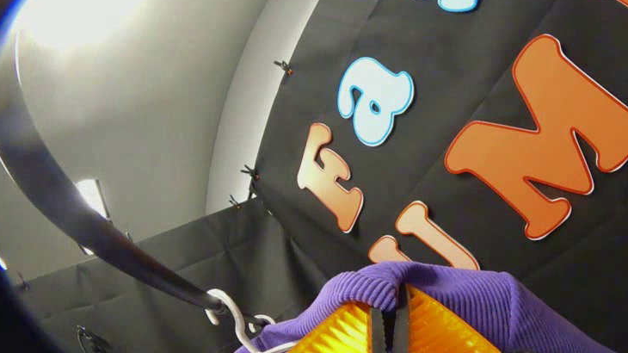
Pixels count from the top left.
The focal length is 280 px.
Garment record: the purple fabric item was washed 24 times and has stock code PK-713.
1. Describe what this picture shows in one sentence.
A tilted view looks past orange gripper fingers at ribbed purple fabric and a white hanger, with a black backdrop bearing orange and light blue cut-out letters behind them.
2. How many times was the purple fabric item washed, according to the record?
The purple fabric item was washed 24 times.
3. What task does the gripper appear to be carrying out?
It seems to be handling a purple garment, perhaps hanging it up or taking it down, as a white hanger is beside it.
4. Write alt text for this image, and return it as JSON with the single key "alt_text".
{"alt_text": "Orange gripper fingers at a ribbed purple cloth near a white hanger, with colorful letters on a black backdrop"}
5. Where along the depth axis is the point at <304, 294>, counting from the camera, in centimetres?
98.3 centimetres
